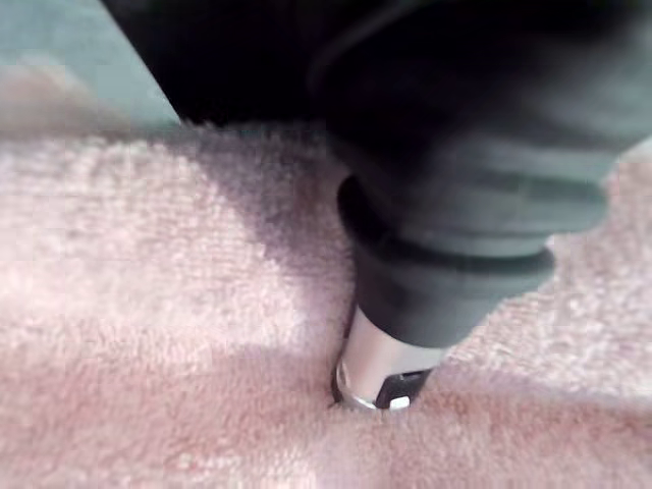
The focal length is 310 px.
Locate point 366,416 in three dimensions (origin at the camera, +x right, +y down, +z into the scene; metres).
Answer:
(0.012, 0.061, 0.118)

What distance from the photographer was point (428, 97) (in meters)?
0.06

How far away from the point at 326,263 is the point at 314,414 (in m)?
0.06

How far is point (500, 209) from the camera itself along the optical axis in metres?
0.07

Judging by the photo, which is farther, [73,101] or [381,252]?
[73,101]

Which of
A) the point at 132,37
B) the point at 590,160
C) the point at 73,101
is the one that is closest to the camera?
the point at 590,160

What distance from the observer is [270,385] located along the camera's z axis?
0.12 meters

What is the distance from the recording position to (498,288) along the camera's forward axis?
7.9cm

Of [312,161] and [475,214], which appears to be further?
[312,161]

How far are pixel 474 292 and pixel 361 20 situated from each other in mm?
67

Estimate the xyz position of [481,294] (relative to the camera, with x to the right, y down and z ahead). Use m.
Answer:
(0.039, 0.010, 0.081)

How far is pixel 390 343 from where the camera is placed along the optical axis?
0.10 m

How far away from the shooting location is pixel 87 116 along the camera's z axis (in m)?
0.12

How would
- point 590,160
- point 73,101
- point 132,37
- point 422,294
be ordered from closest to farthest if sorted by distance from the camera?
point 590,160 → point 422,294 → point 73,101 → point 132,37

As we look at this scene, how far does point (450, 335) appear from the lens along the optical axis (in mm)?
97

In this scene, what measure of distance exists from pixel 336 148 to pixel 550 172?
5.0cm

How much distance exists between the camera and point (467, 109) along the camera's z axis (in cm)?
5.9

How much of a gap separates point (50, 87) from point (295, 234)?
9.7 centimetres

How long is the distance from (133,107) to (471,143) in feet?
0.39

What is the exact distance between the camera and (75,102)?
111 mm

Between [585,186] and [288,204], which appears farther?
[288,204]

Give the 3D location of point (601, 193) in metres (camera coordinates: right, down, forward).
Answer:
(0.061, -0.014, 0.070)

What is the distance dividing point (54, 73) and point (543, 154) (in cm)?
14.6
